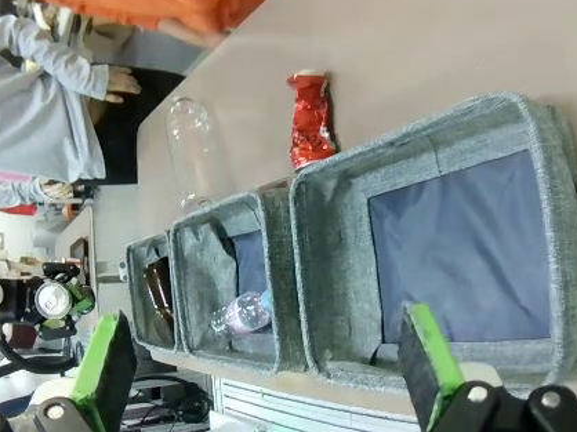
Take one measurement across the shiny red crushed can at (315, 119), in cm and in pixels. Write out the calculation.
True span ≈ 4.7 cm
Edge pixels: (293, 121), (331, 119)
Span in the image = √((331 - 293)² + (121 - 119)²) = 38 px
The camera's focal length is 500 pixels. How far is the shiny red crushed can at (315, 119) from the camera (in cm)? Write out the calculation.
Depth = focal length · true span / span in the image = 500 · 4.7 / 38 = 61.8 cm
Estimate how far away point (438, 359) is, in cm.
10.9
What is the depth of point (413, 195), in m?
0.484
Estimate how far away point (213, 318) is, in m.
0.804
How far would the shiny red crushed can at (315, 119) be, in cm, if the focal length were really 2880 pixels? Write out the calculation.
Depth = focal length · true span / span in the image = 2880 · 4.7 / 38 = 356.2 cm
